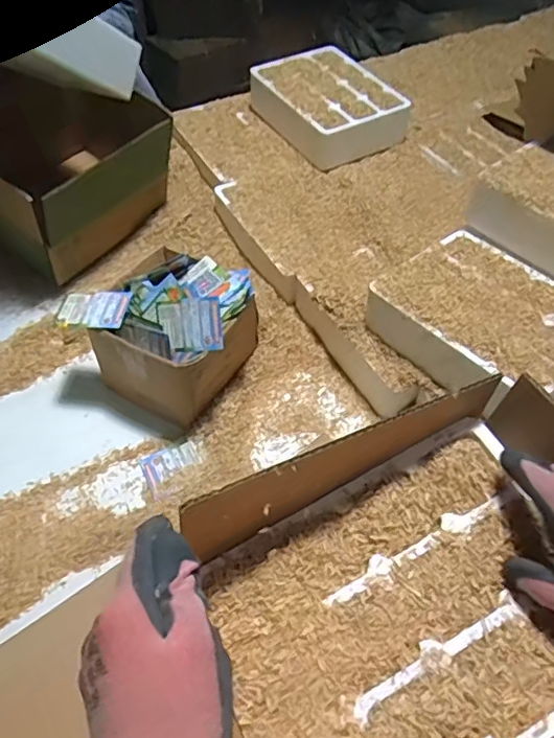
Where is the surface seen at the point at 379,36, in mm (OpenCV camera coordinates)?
(413, -1334, 2369)

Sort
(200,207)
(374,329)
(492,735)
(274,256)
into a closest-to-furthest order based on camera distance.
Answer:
(492,735) → (374,329) → (274,256) → (200,207)

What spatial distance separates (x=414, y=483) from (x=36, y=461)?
504mm

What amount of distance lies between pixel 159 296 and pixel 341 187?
411mm

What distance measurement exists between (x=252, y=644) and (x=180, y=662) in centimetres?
12.3

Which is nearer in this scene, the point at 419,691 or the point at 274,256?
the point at 419,691

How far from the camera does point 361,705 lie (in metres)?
0.347

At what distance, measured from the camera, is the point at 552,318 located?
68.1 centimetres

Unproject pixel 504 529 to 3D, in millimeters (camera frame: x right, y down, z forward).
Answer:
(149, 105, 387)

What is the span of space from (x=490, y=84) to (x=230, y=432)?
91.3 centimetres

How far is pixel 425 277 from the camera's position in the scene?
726 millimetres

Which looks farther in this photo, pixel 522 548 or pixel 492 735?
pixel 522 548

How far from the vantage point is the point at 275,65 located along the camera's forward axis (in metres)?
1.058

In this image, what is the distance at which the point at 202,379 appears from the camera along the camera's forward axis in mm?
693

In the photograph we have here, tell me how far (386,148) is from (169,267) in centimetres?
49.6

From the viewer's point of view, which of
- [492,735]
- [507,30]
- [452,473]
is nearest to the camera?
[492,735]

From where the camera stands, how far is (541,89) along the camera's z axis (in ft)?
2.512

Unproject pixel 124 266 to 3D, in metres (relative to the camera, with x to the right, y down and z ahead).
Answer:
(-0.240, -0.163, 0.934)

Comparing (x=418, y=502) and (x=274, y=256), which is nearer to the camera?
(x=418, y=502)

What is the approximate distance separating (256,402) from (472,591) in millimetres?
441

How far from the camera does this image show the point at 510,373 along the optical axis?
629 mm

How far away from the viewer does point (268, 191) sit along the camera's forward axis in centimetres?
94.6

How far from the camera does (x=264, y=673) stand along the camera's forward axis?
356 mm
